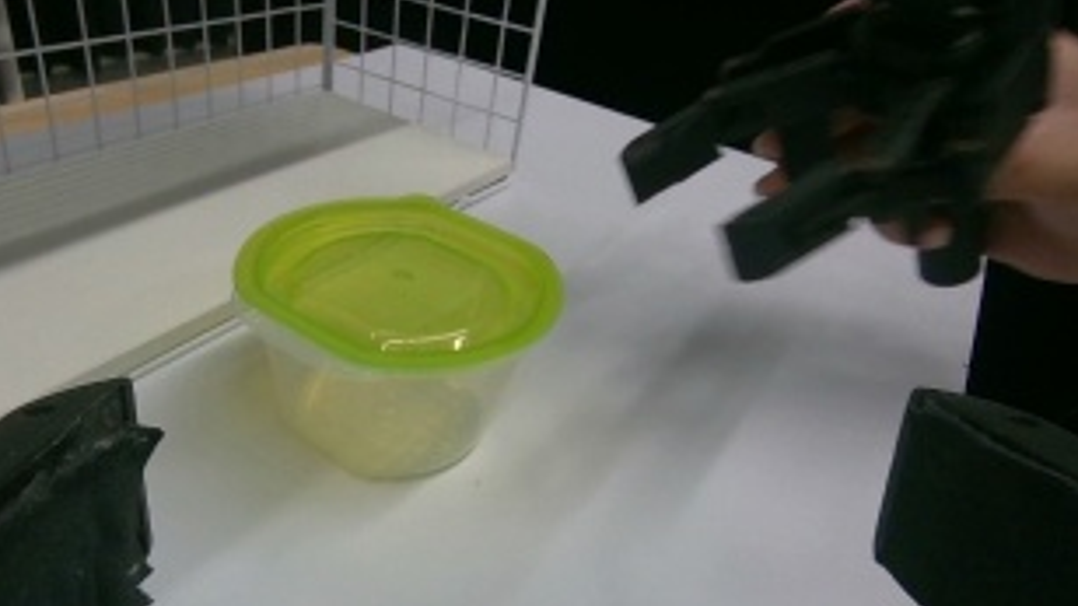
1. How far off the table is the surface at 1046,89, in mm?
138
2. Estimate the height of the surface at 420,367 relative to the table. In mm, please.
60
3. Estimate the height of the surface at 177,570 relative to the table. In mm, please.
0
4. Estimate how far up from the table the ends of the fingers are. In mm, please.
113
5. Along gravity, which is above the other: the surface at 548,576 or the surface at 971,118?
surface at 971,118
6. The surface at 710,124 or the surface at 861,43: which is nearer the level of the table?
surface at 710,124
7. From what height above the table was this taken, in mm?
186
